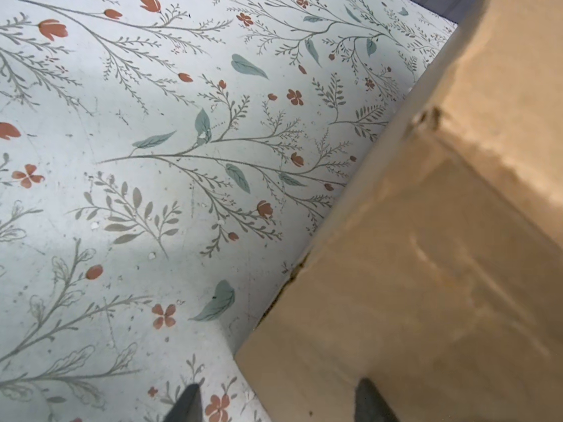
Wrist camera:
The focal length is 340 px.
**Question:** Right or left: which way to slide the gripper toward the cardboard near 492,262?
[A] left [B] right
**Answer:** [B]

